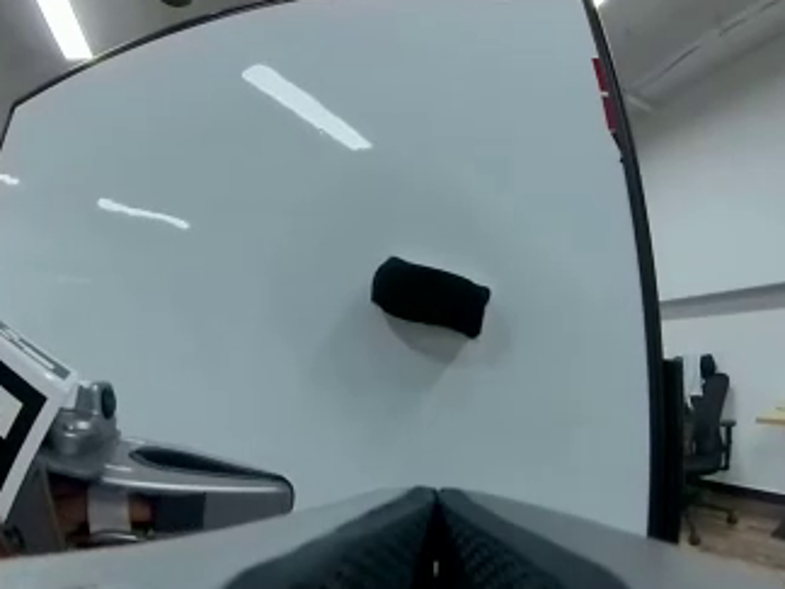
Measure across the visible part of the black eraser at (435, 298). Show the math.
True size ≈ 11.7 cm
Opposite edges: (371, 282), (486, 311)
Size in the image = √((486 - 371)² + (311 - 282)²) = 119 px
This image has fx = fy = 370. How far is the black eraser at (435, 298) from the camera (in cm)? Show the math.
Depth = focal length · true size / size in the image = 370 · 11.7 / 119 = 36.4 cm
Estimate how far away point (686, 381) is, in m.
2.233
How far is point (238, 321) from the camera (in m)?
0.397
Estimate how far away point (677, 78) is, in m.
2.178
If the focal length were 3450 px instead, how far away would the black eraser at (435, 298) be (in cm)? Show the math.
Depth = focal length · true size / size in the image = 3450 · 11.7 / 119 = 339.2 cm
